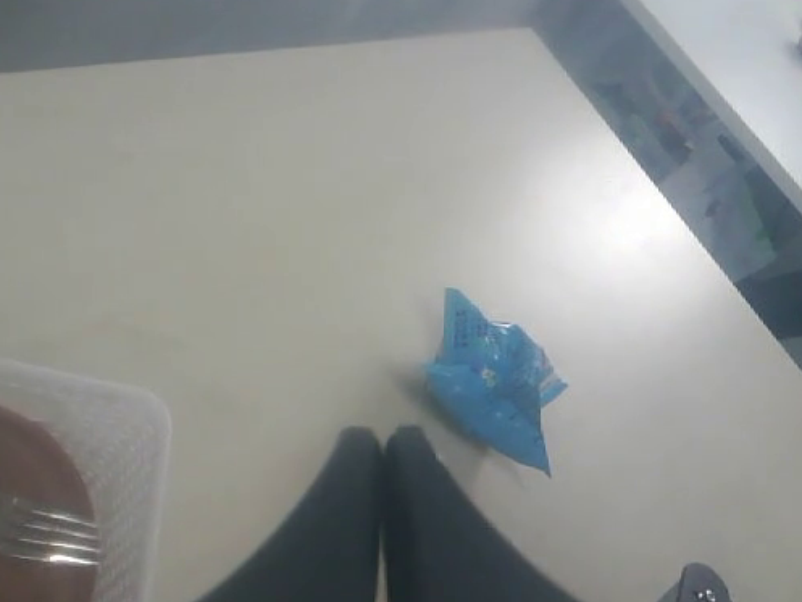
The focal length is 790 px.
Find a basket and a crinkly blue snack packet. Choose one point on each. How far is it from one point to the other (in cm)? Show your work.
Basket: pixel (120, 470), depth ≈ 39.2 cm
Crinkly blue snack packet: pixel (497, 376), depth ≈ 54.8 cm
Difference across the image ≈ 20.9 cm
Depth difference = 54.8 - 39.2 = 15.6 cm
Straight-line distance = sqrt(difference across the image^2 + depth difference^2) = sqrt(20.9^2 + 15.6^2) = 26.1 cm
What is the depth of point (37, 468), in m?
0.38
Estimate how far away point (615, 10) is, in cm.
150.7
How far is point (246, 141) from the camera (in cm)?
63.3
